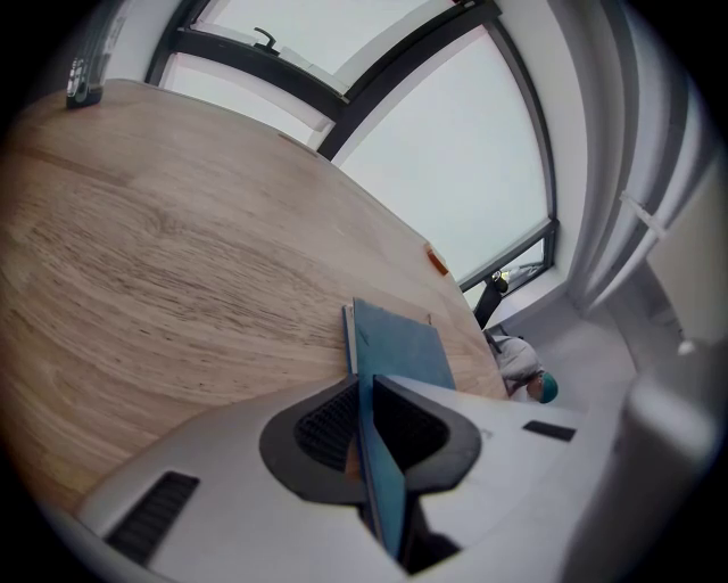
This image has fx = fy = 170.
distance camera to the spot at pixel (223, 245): 10.0 centimeters.
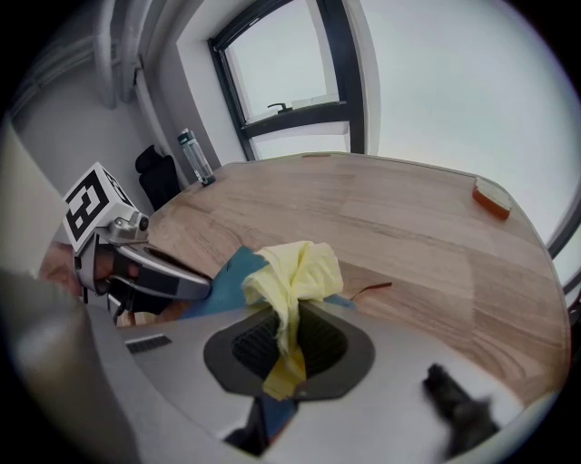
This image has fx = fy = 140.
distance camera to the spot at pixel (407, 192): 20.8 centimeters.
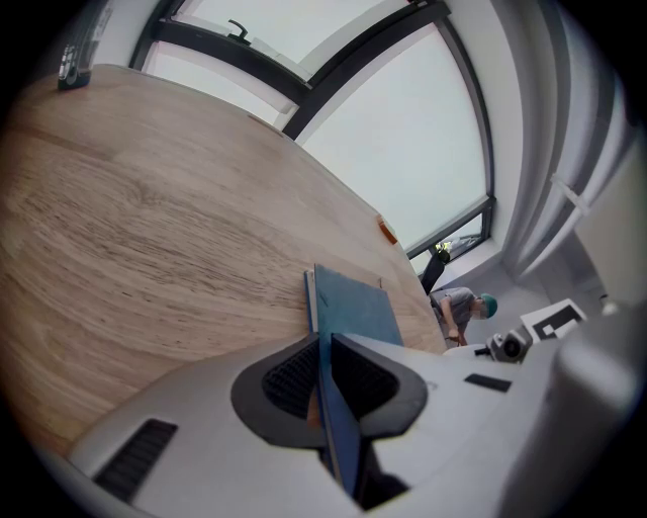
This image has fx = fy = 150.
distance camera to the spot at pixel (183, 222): 8.6 centimeters.
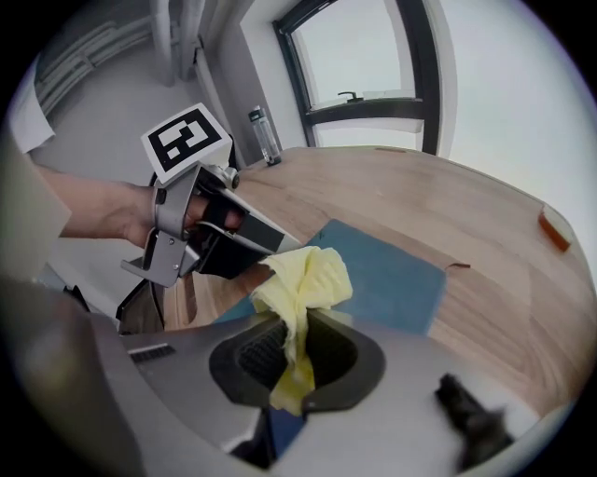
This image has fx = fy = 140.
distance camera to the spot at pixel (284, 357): 8.5 centimeters.
